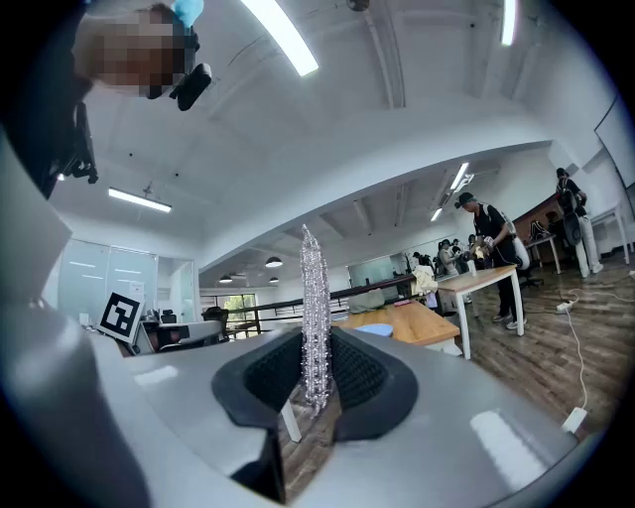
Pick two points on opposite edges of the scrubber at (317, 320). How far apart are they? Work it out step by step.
Real span ≈ 1.9 cm
Endpoints: (303, 321), (331, 320)
Span in pixels = √((331 - 303)² + (321 - 320)²) = 28 px
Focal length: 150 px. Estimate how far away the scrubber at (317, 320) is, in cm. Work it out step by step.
Depth = focal length × real span / span in pixels = 150 × 1.9 / 28 = 10.2 cm
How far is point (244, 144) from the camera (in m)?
2.139
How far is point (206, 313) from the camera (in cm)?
196.2
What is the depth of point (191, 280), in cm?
296.4
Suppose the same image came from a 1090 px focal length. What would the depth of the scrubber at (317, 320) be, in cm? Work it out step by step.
Depth = focal length × real span / span in pixels = 1090 × 1.9 / 28 = 74.0 cm
